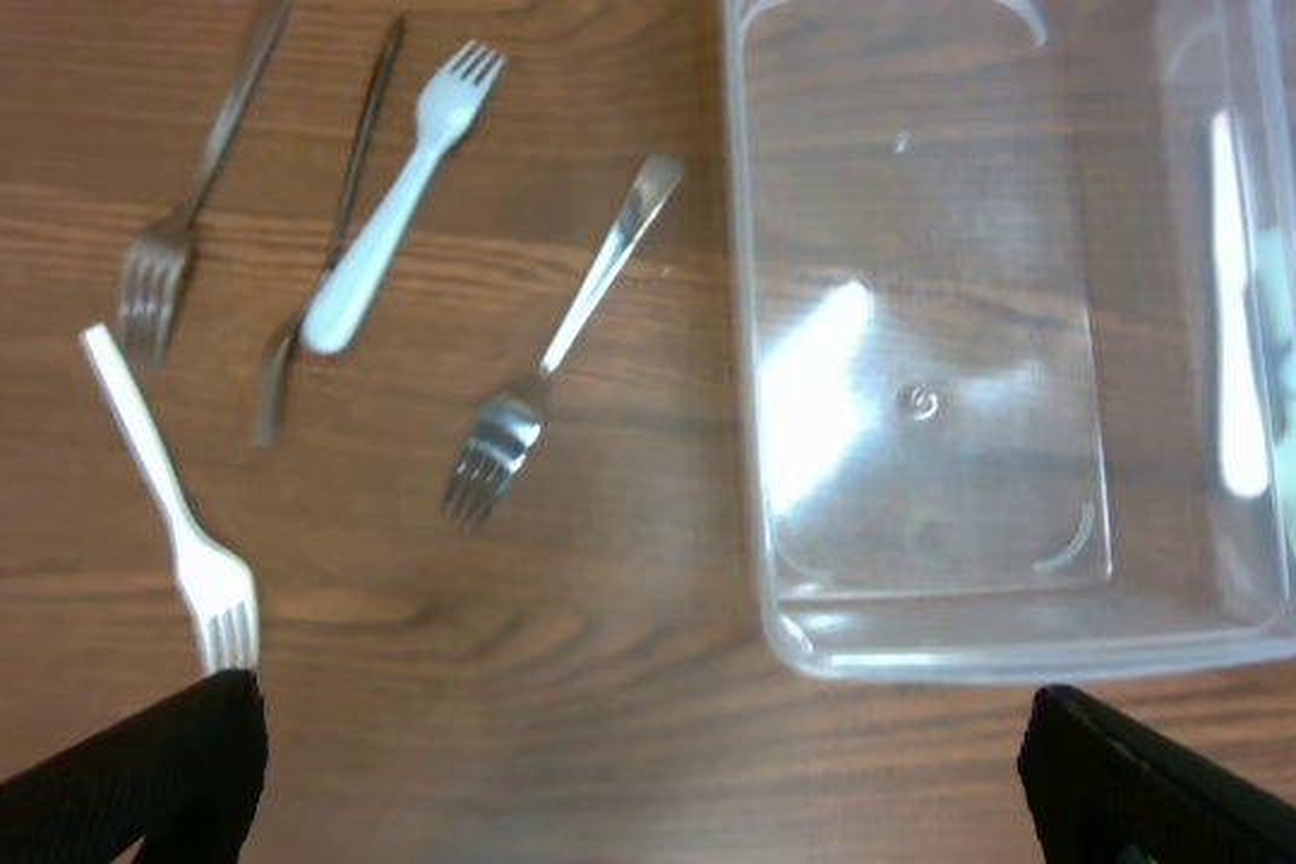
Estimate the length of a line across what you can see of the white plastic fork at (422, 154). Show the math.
Physical size ≈ 15.9 cm
Edge pixels: (318, 351), (481, 44)
Size in pixels = √((481 - 318)² + (351 - 44)²) = 348 px
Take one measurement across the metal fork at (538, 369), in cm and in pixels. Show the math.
Physical size ≈ 18.3 cm
Edge pixels: (458, 516), (656, 157)
Size in pixels = √((656 - 458)² + (516 - 157)²) = 410 px
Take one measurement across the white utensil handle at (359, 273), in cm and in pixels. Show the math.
Physical size ≈ 10.3 cm
Edge pixels: (313, 351), (432, 151)
Size in pixels = √((432 - 313)² + (351 - 151)²) = 233 px
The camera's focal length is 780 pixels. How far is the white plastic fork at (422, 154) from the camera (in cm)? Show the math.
Depth = focal length · physical size / size in pixels = 780 · 15.9 / 348 = 35.6 cm
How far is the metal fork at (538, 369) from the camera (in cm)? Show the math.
Depth = focal length · physical size / size in pixels = 780 · 18.3 / 410 = 34.8 cm
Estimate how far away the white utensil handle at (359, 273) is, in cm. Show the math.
Depth = focal length · physical size / size in pixels = 780 · 10.3 / 233 = 34.5 cm
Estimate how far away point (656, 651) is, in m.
0.33
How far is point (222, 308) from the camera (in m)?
0.34
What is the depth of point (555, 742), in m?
0.33
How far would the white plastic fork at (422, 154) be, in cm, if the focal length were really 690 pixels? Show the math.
Depth = focal length · physical size / size in pixels = 690 · 15.9 / 348 = 31.5 cm
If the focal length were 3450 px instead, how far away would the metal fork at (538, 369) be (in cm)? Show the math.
Depth = focal length · physical size / size in pixels = 3450 · 18.3 / 410 = 154.0 cm
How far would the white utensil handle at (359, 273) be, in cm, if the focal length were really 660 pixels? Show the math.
Depth = focal length · physical size / size in pixels = 660 · 10.3 / 233 = 29.2 cm
